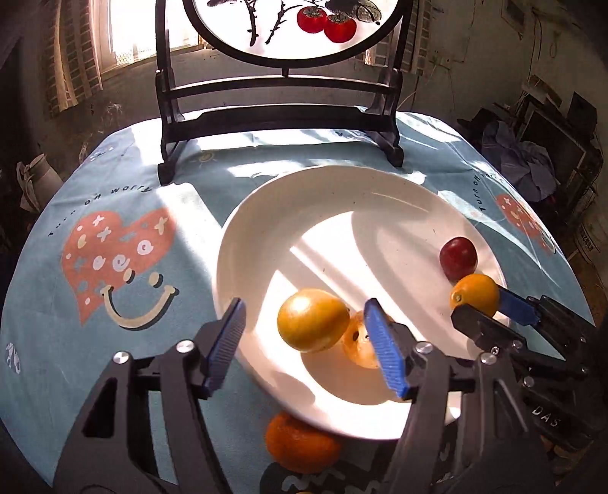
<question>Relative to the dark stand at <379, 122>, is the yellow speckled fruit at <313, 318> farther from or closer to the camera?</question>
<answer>Closer.</answer>
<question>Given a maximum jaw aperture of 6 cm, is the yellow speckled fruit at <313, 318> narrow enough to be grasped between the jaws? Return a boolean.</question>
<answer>True</answer>
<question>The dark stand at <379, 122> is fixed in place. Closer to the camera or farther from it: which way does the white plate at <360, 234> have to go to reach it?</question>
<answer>Farther.</answer>
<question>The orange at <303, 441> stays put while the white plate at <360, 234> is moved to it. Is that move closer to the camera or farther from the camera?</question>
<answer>Closer.</answer>
